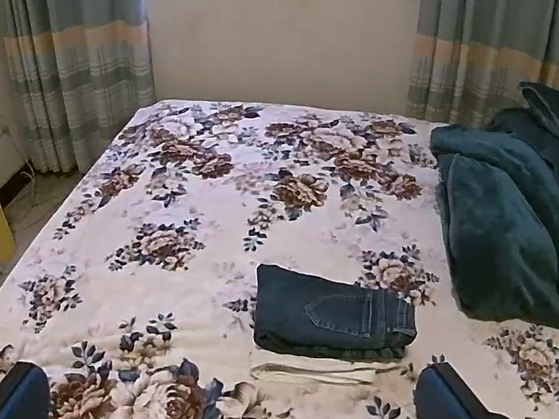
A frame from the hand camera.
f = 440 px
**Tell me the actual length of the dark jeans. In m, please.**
Around 0.298m long.

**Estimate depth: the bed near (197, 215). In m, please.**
I'd say 1.127m.

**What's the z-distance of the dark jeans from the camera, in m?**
About 0.764m.

